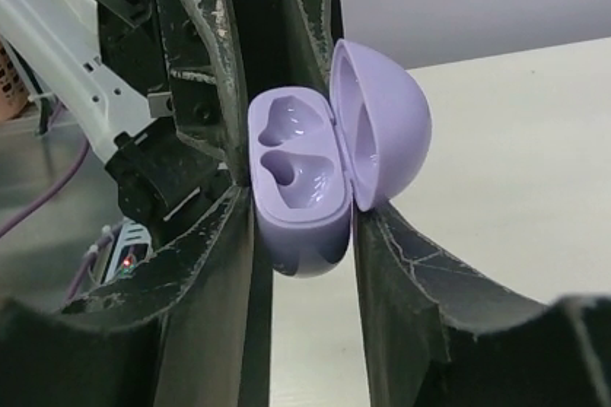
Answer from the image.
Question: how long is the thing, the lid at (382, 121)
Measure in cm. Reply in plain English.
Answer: It's about 3.2 centimetres long.

